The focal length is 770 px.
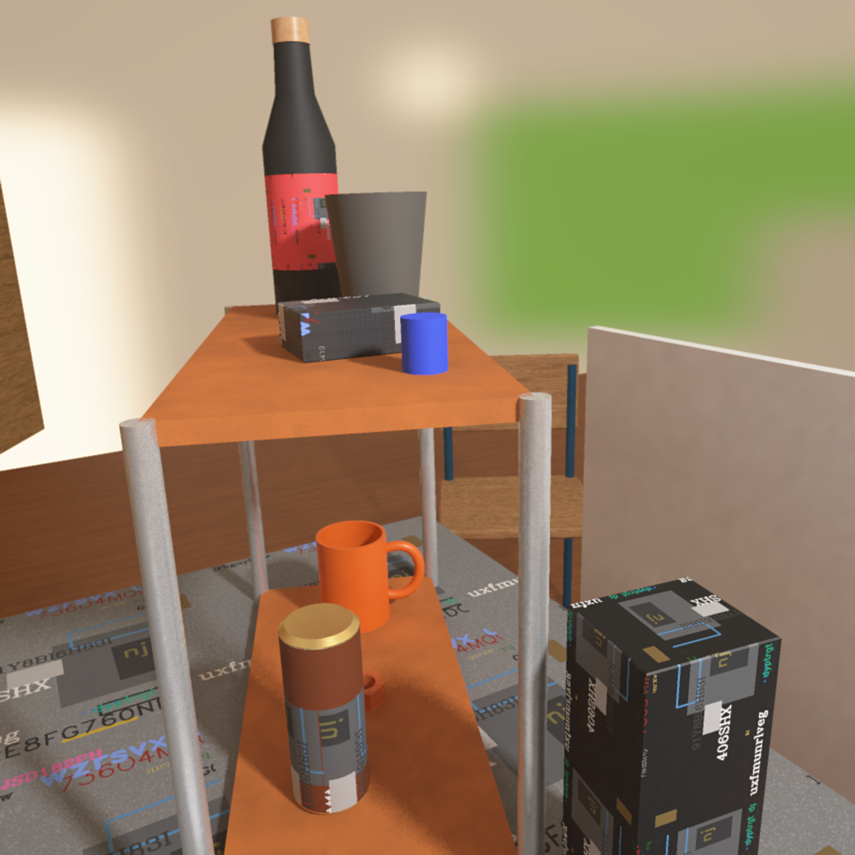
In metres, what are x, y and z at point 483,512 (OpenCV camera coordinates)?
(0.158, 0.240, 2.172)

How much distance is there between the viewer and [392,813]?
20.45 inches

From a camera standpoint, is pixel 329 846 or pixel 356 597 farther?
pixel 356 597

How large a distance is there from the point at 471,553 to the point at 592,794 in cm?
52.8

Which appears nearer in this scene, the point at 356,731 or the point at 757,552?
the point at 356,731

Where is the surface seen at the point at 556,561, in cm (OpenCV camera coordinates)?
(48.1, 50.0, 288.3)

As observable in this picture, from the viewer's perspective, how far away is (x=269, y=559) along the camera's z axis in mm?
926

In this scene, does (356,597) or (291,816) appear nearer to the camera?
(291,816)

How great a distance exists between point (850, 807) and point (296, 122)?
64.1 cm

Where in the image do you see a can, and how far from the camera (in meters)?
(325, 707), 0.492 meters

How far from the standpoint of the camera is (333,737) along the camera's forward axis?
1.639 ft

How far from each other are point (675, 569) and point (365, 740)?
64.2cm

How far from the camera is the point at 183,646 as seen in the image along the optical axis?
0.376 m

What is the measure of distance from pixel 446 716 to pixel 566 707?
0.225 meters

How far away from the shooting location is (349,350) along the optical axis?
47.1 cm

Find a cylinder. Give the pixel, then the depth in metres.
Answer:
(424,343), 0.417 metres

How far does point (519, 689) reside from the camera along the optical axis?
1.351 ft

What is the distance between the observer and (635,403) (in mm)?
1058

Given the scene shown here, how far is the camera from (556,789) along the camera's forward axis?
0.552 meters
